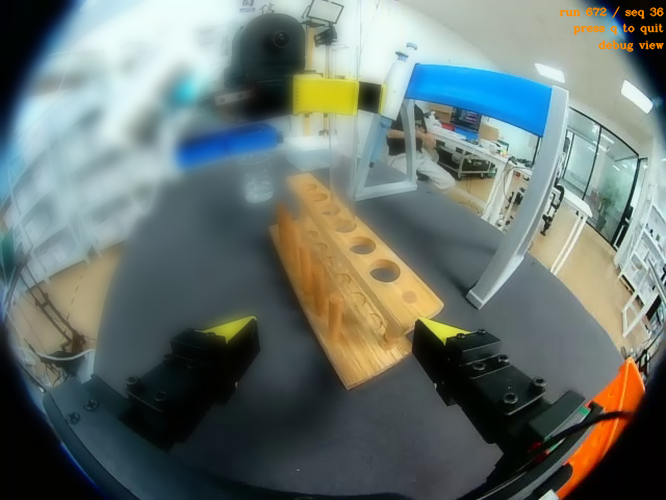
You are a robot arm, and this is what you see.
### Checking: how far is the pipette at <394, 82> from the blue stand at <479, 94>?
0.132m.

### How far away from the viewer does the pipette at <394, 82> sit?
0.259m.

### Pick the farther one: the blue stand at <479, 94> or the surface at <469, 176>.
The surface at <469, 176>.

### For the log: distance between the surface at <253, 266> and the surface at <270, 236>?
0.062m.

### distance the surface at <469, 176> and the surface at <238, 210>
3.568m.

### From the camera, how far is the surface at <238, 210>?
0.376m.

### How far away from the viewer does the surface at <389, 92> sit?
0.268m.

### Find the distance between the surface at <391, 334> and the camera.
0.153m.

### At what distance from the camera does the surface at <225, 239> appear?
0.308m.

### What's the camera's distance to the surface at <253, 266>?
0.267m.

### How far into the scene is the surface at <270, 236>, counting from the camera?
0.315m.

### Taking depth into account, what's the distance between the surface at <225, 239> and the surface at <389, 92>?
0.337m.

